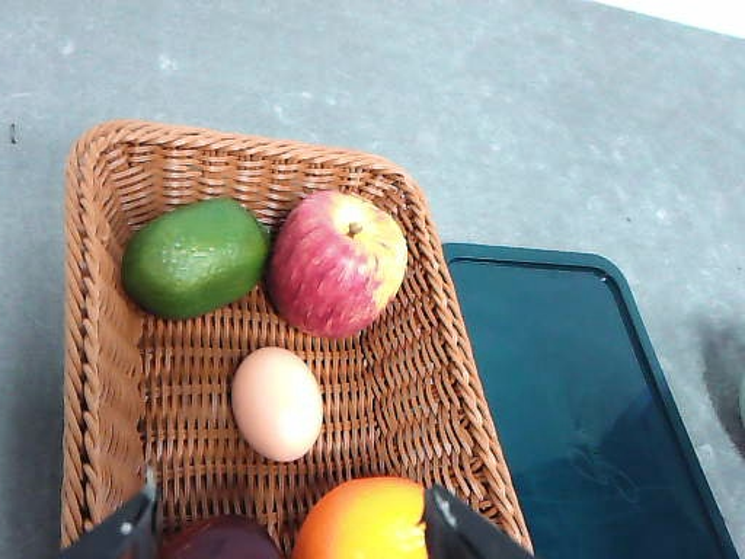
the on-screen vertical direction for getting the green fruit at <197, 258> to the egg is down
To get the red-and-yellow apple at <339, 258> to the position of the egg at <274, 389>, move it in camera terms 3 cm left, 6 cm down and 1 cm back.
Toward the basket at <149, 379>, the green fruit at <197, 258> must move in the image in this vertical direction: down.
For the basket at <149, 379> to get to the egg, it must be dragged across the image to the right.
